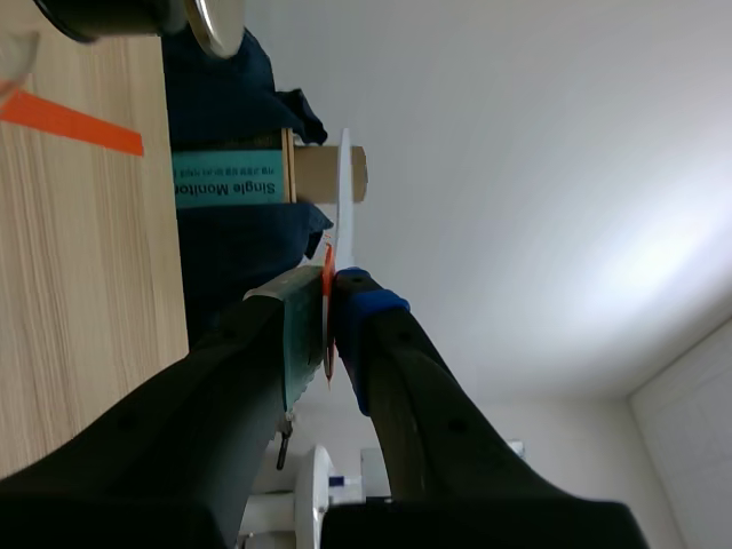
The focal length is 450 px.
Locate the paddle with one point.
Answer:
(344, 195)

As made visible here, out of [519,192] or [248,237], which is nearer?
[248,237]

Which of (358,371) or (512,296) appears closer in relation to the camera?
(358,371)

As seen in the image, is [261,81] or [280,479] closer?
[261,81]

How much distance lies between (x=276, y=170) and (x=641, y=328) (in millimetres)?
1769

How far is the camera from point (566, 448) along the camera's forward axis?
232.5 centimetres

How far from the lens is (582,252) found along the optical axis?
139.1 cm

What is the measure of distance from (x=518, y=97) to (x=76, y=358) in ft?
3.085

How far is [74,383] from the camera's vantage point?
287 mm

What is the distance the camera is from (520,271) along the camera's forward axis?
1463 mm

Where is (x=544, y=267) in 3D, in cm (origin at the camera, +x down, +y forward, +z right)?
(-1.7, 144.9, 55.8)

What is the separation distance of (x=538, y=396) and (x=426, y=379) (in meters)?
2.530

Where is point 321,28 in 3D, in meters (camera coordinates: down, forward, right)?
(-0.456, 0.828, -0.095)

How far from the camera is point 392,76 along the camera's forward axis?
0.906m

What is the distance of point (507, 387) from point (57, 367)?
2227 millimetres

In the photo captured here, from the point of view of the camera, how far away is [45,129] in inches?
10.47

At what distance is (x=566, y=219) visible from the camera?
1266 millimetres

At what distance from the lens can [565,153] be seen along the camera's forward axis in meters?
1.079
